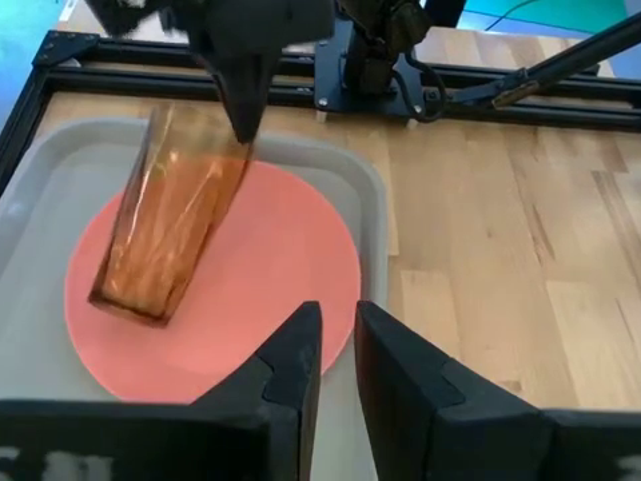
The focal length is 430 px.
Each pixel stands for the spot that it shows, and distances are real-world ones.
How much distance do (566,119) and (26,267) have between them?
24.09 inches

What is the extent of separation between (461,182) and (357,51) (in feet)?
0.592

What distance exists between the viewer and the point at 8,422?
3.3 centimetres

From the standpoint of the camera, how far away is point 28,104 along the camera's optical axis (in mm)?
444

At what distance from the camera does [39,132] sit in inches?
17.28

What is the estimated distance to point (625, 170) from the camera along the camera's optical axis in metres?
0.525

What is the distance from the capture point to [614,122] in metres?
0.549

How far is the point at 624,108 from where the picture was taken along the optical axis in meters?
0.556

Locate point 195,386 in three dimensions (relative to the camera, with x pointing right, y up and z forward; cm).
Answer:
(-9.6, -11.2, 32.3)

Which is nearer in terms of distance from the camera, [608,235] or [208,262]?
[208,262]

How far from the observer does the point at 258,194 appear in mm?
422

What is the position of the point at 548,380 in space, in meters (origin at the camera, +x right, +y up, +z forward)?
(0.195, -0.120, 0.379)

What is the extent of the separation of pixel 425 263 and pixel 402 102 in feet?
0.648

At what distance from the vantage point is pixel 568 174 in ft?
1.677

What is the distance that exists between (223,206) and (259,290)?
81mm

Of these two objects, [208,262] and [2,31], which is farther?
[2,31]

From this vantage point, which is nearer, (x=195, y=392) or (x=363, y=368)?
(x=363, y=368)
